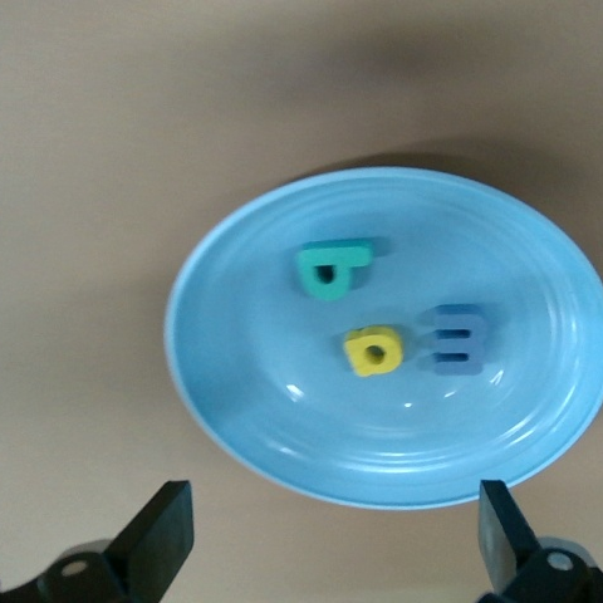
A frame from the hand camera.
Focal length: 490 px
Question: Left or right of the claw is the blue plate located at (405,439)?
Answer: right

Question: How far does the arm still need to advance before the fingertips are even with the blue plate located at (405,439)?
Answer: 9.9 centimetres

